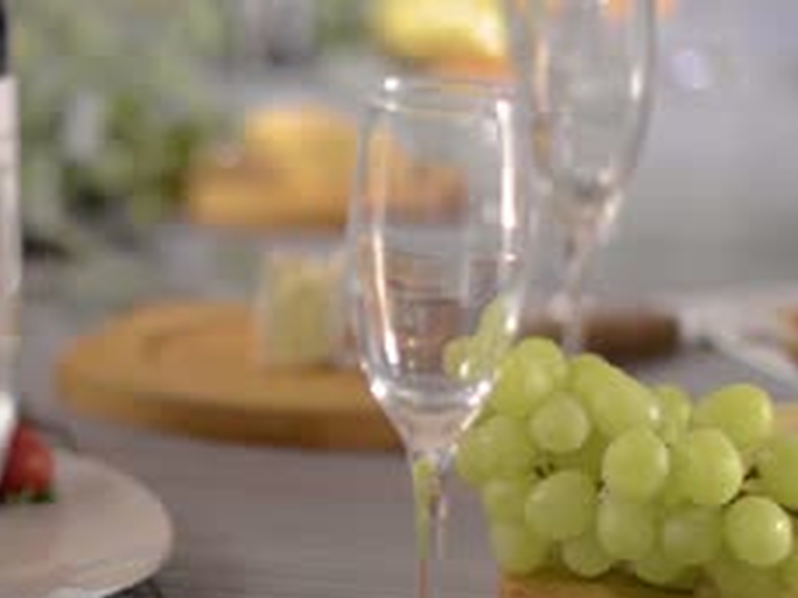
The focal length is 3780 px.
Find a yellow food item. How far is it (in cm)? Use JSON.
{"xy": [299, 312], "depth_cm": 167.1}
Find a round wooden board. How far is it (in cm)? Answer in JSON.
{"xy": [215, 382], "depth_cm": 164.1}
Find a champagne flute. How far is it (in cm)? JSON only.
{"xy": [435, 375], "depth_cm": 121.5}
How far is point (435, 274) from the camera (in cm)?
121.0
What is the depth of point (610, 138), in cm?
153.6
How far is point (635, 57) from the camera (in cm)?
150.6
